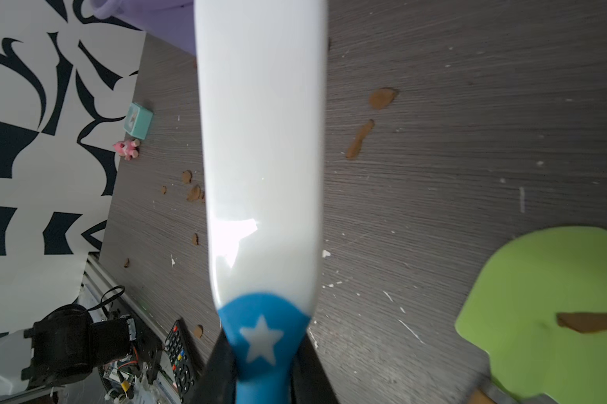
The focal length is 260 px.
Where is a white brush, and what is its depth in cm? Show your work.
Pixel: (262, 110)
Opposite edges: (205, 184), (323, 184)
Size in the image = 323 − 205 = 118 px
Actual size ≈ 3.1 cm
Distance = focal length × actual size ÷ size in the image = 260 × 3.1 ÷ 118 = 6.8 cm
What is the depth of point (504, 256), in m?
0.174
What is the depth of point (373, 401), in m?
0.216
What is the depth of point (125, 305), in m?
0.514
